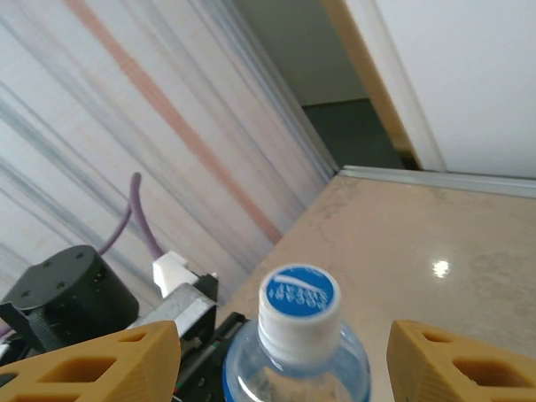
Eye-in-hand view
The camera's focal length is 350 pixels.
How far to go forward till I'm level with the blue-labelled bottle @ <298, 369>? 1.8 cm
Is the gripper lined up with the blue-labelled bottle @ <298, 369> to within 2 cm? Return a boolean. False
